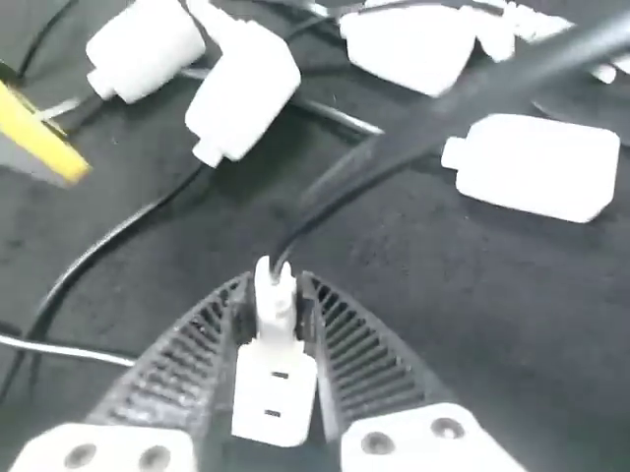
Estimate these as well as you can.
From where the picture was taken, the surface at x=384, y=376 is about 3.6 inches away.
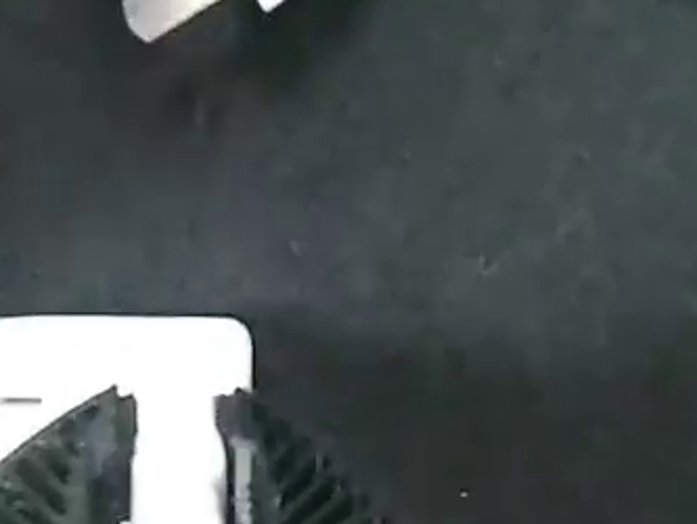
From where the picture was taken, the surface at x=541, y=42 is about 5.6 inches away.
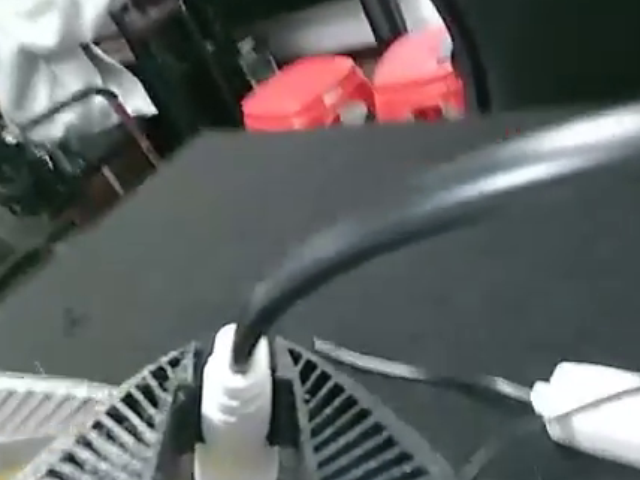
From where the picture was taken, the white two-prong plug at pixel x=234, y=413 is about 4.5 inches away.
